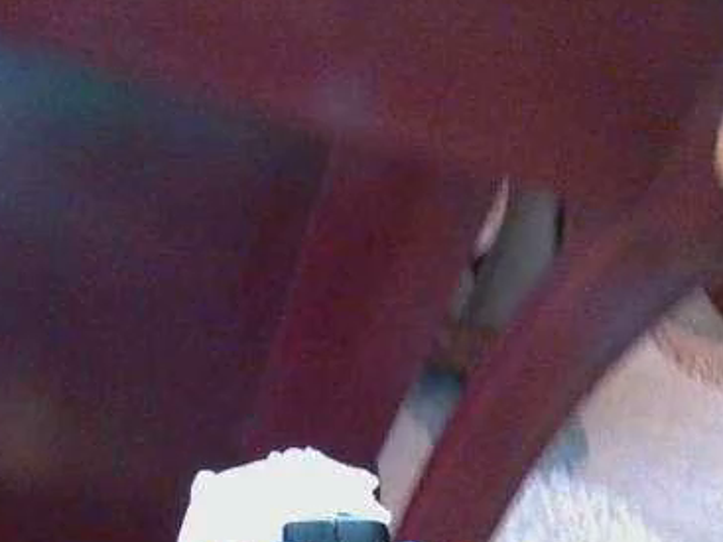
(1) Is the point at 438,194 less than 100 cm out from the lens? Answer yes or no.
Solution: Yes
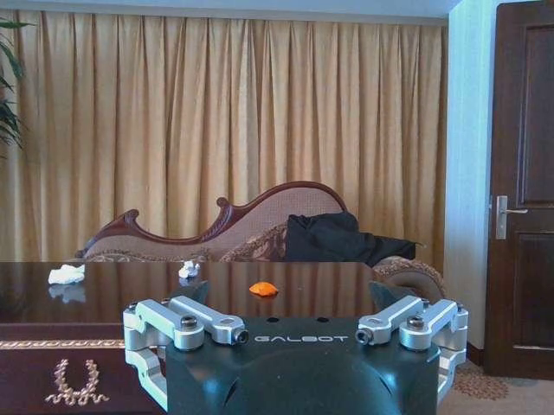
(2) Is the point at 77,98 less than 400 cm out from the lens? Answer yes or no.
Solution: Yes
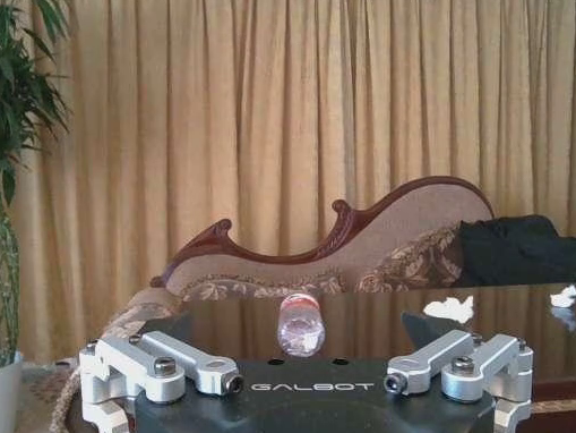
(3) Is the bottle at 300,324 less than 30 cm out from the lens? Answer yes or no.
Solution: No
